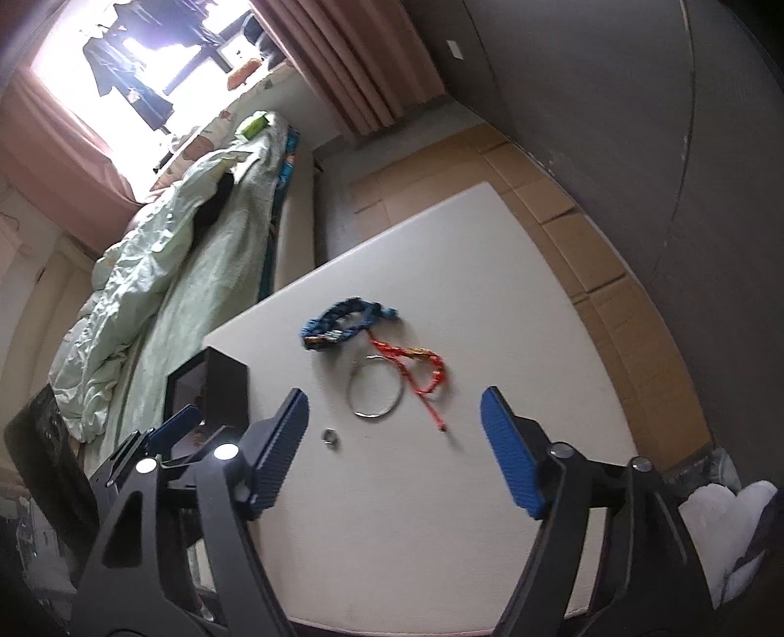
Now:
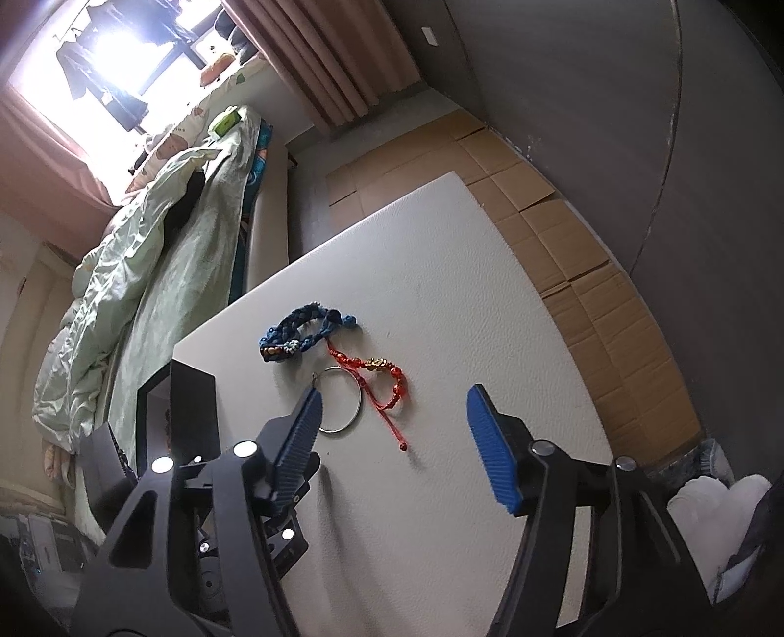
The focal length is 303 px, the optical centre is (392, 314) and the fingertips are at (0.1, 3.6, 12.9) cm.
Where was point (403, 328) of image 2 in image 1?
[442, 321]
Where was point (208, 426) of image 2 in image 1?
[240, 412]
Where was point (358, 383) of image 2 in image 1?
[399, 370]
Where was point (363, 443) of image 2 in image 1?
[403, 425]
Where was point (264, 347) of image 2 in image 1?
[306, 336]
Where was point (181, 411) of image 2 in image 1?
[214, 396]
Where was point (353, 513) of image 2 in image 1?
[389, 494]
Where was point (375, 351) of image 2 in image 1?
[416, 341]
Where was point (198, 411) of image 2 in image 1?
[230, 398]
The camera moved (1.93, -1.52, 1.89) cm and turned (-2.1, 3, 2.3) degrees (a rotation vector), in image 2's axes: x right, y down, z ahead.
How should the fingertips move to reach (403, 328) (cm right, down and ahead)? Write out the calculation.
Match in image 1: (442, 321)
Lens distortion: small
With the camera's turn undone = (442, 321) rotated by (2.1, -3, -2.3) degrees = (426, 308)
Parallax in x = 426 − 403 = 23 px
Pixels from centre = 426 − 392 = 34 px
Depth = (focal length × move right − pixels from centre × move ahead) / parallax = (303 × 1.93 − 34 × 1.89) / 23 = (584.79 − 64.26) / 23 = 520.53 / 23 = 22.6 cm
Right of the camera = (x − centre x) × depth / focal length = (403 − 392) × 22.6 / 303 = 0.8 cm
Down from the camera = (y − centre y) × depth / focal length = (328 − 314) × 22.6 / 303 = 1.0 cm
From the fingertips = (right, down, depth) − fingertips = (0.8, 1.0, 22.6) − (0.1, 3.6, 12.9) = (0.7, -2.6, 9.7) cm
Is that point where the fingertips would close? no
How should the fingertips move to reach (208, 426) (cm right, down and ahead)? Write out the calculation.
Match in image 1: (240, 412)
Lens distortion: too large to triangulate
Depth ≈ 25.2 cm
Right of the camera ≈ -18.9 cm
Down from the camera ≈ 11.4 cm
From the fingertips = (right, down, depth) − fingertips = (-18.9, 11.4, 25.2) − (0.1, 3.6, 12.9) = (-19.0, 7.8, 12.3) cm
Is that point where the fingertips would close? no
